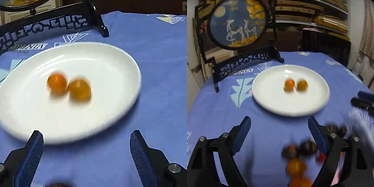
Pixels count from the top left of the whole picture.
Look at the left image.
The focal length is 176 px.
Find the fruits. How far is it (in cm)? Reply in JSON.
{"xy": [57, 82], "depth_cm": 30.0}
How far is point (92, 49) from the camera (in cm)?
37.7
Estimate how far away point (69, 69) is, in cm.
36.7
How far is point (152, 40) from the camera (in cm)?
42.8
